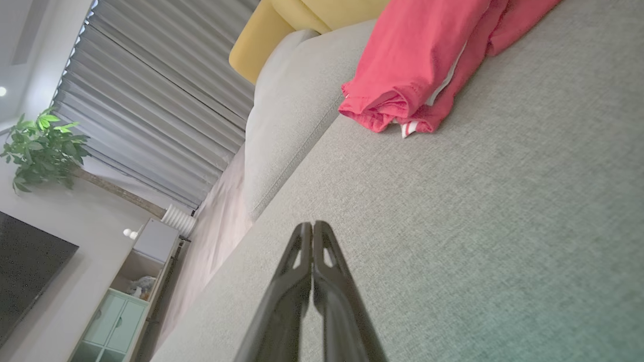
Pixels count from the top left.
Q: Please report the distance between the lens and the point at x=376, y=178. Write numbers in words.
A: twenty-three centimetres
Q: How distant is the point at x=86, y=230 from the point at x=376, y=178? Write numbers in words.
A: three hundred thirty-six centimetres
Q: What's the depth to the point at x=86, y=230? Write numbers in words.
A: two hundred sixty-three centimetres
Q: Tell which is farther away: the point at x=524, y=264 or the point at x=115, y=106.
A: the point at x=115, y=106
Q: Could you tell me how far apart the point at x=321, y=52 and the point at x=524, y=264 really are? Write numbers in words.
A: seventy-eight centimetres
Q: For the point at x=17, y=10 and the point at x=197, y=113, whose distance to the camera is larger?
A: the point at x=197, y=113
